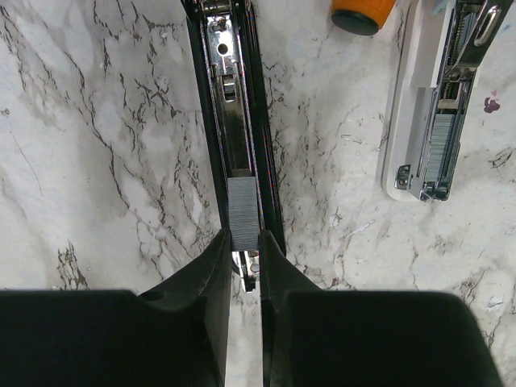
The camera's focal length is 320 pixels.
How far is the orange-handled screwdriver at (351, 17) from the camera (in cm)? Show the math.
True span: about 2.3 cm
Edge pixels: (331, 17), (387, 17)
Apparent span = 387 - 331 = 56 px
Distance = focal length * true span / apparent span = 320 * 2.3 / 56 = 13.1 cm
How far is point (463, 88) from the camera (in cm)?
14.1
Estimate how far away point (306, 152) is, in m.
0.177
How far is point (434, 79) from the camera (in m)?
0.138
